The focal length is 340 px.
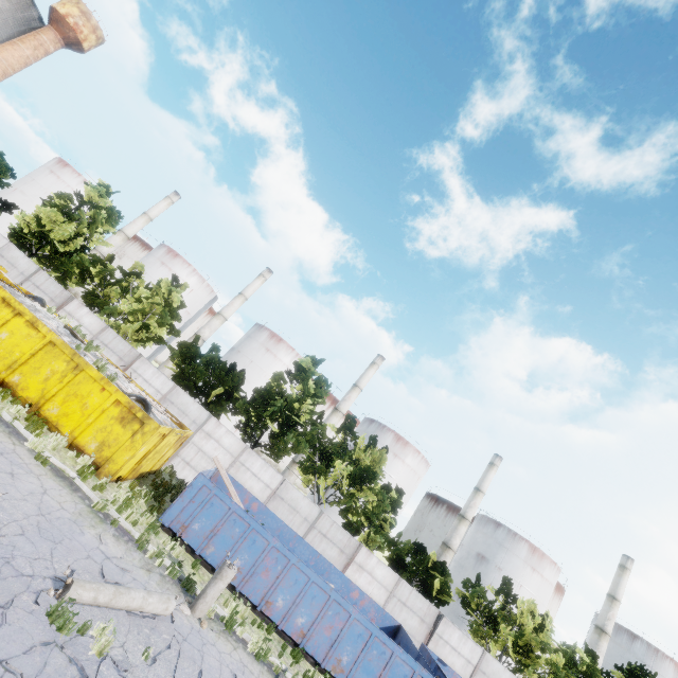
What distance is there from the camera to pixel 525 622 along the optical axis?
21.8m

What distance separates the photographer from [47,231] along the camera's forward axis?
918 inches

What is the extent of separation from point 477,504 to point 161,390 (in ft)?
164

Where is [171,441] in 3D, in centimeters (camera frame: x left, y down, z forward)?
(775, 472, 1565)

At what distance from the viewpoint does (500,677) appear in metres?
18.7

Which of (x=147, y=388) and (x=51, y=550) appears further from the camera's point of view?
(x=147, y=388)

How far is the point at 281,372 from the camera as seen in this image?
24.0m

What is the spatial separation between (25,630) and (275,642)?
8625 mm

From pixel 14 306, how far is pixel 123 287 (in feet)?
51.1

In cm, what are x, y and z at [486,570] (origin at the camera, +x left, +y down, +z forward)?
(-2161, 3384, 4956)

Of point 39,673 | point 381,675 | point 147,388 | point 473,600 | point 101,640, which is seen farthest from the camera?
point 473,600

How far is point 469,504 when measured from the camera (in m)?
51.8

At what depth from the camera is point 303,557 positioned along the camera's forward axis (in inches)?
655

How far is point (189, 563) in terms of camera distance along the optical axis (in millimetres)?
12008

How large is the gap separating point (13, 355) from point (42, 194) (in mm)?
59686

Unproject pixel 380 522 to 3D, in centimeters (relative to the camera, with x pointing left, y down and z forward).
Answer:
(-335, 1472, 2716)

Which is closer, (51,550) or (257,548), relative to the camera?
(51,550)

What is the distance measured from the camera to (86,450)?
12.7 m

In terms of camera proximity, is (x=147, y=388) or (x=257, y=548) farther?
(x=147, y=388)

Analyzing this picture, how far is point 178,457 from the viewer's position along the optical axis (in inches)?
773

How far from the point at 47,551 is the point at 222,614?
18.5 ft

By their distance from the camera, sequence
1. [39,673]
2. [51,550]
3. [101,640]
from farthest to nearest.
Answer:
[51,550], [101,640], [39,673]

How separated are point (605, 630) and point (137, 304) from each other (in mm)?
72194
